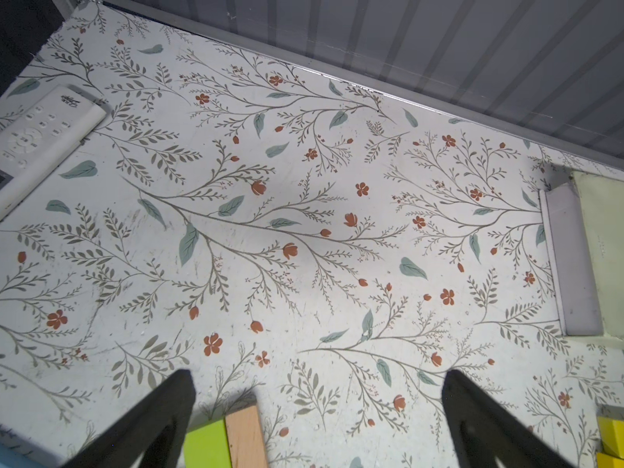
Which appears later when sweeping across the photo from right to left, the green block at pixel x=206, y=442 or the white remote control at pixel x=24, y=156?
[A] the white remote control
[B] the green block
[A] the white remote control
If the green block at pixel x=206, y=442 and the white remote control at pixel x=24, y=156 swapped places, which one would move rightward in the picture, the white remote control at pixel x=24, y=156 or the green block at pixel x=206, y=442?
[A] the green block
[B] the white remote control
[B] the white remote control
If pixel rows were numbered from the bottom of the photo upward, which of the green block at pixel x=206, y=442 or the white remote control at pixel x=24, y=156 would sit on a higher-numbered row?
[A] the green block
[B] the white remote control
[B] the white remote control
